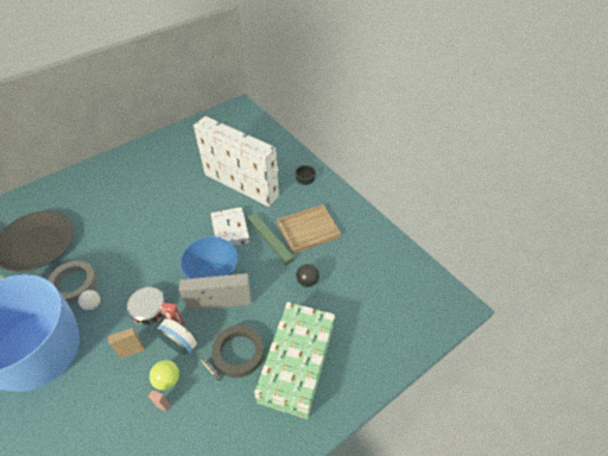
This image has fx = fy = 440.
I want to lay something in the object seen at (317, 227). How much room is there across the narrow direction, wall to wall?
10.3cm.
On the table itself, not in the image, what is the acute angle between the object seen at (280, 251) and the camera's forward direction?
36°.
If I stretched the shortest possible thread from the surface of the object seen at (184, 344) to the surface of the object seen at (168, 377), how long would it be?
2.8cm.
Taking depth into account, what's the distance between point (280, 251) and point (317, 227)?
13.1cm.
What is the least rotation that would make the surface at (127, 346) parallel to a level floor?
90°.
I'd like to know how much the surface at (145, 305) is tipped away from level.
0°.
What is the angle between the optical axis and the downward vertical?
39°.
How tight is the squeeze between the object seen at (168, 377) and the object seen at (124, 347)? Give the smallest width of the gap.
6.3cm.
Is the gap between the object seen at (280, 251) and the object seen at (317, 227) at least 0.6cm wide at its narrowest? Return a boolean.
True
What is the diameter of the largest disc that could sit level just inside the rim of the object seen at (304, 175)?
5.4cm.
